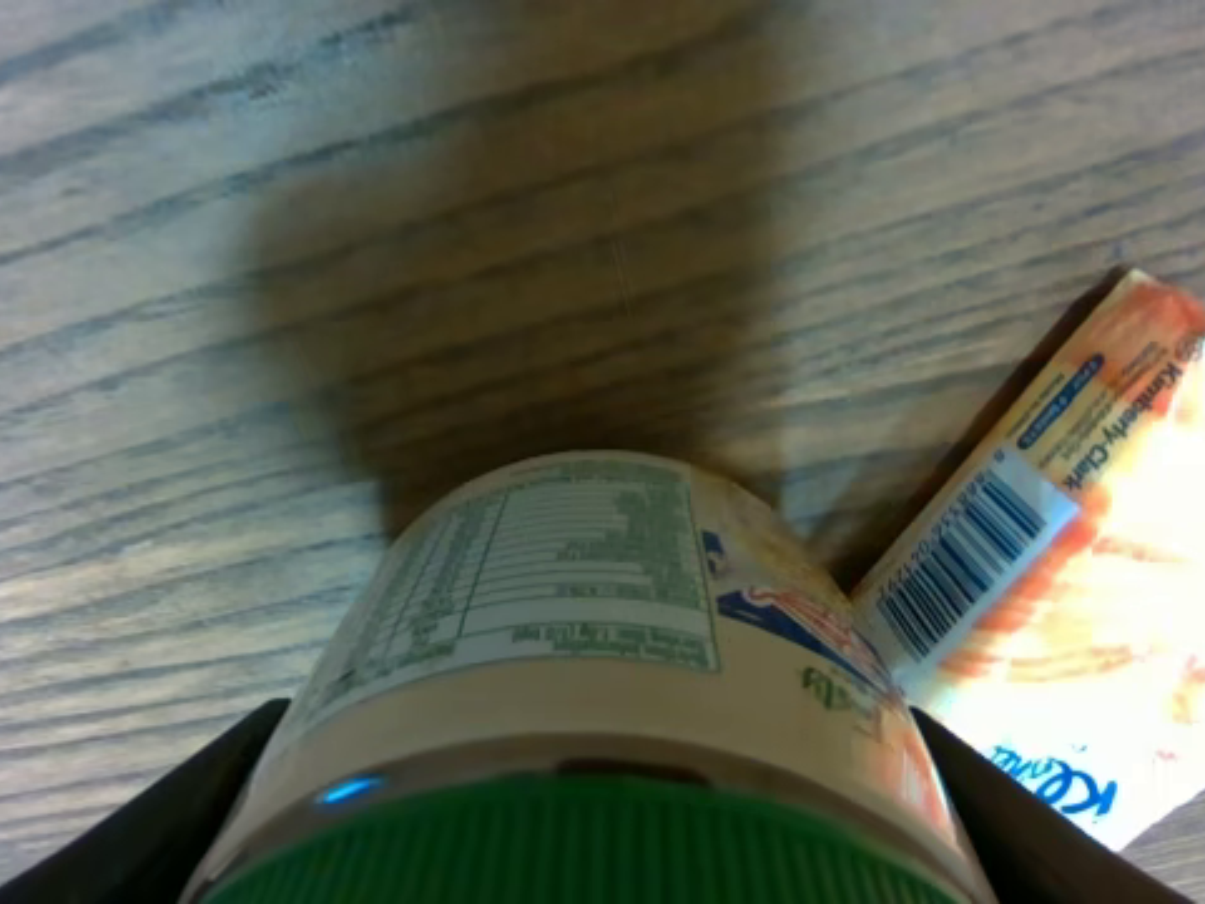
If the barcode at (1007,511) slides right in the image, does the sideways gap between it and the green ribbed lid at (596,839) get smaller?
no
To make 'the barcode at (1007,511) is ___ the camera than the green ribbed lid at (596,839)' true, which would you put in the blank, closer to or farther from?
farther from
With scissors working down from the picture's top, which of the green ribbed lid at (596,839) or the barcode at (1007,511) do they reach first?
the barcode
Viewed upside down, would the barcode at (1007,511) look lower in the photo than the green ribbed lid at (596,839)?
yes
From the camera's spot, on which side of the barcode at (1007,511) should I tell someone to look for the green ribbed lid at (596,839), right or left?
left
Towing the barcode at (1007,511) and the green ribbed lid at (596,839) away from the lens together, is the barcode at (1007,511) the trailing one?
no
